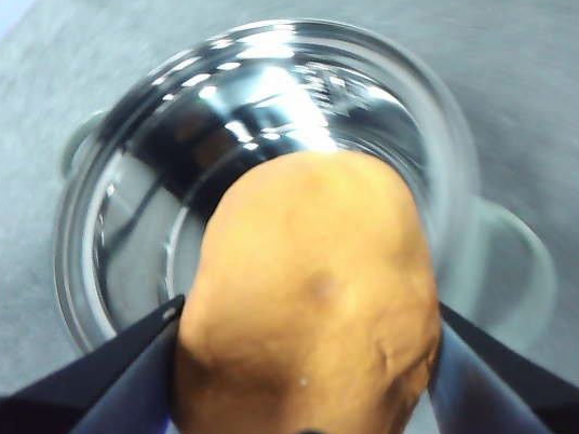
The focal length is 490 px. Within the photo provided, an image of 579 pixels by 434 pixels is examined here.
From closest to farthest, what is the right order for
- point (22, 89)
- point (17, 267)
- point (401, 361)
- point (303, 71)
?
point (401, 361) → point (303, 71) → point (17, 267) → point (22, 89)

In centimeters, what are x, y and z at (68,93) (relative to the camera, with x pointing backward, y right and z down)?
(-57.0, -25.4, -14.2)

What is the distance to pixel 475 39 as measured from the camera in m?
0.421

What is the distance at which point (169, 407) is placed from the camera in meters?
0.113

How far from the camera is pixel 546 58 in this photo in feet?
1.284

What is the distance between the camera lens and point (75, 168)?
0.320 metres

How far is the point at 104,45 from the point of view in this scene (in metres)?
0.588

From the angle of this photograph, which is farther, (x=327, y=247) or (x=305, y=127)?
(x=305, y=127)

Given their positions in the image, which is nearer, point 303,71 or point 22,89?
point 303,71

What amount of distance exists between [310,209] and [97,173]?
0.258 meters

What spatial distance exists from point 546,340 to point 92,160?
0.314 m

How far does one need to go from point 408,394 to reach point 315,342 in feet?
0.077

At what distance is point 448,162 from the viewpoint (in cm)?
23.8

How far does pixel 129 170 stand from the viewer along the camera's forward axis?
334 mm

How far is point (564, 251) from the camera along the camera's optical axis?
0.329 m

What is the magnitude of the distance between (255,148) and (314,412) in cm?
29.8

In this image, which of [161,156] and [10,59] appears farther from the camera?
[10,59]

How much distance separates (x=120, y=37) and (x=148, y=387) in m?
0.571

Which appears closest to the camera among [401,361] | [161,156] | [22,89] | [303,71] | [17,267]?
[401,361]

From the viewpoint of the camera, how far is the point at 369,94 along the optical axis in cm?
30.2

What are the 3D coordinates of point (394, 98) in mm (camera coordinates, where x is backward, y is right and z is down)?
(-281, 61, -69)

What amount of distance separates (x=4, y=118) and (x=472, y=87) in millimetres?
523

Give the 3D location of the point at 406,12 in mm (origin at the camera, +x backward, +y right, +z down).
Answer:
(-460, 111, -195)
